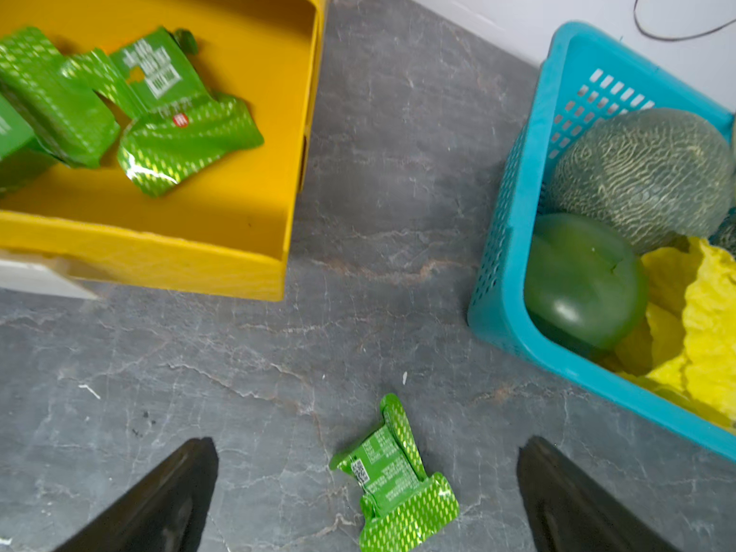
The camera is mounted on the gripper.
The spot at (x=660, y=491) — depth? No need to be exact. 27 centimetres.
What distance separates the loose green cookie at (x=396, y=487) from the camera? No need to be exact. 21 centimetres.
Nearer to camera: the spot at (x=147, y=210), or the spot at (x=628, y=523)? The spot at (x=628, y=523).
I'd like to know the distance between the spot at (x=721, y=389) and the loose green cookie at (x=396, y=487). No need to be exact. 22 centimetres.
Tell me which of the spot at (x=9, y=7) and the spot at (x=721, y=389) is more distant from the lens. The spot at (x=721, y=389).
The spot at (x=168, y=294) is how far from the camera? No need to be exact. 22 centimetres.
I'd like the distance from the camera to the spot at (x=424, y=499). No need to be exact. 22 centimetres.
